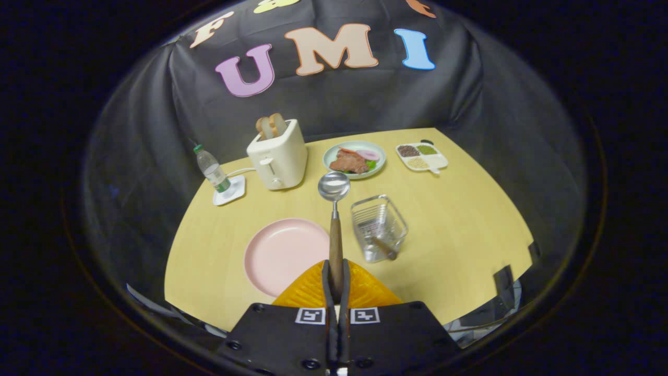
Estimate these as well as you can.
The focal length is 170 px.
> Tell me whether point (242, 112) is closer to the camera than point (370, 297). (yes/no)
no
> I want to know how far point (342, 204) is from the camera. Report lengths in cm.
around 43.6 cm
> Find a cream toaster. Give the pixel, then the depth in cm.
(277, 154), 40.9 cm
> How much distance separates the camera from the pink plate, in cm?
around 34.8 cm
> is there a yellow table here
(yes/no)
yes
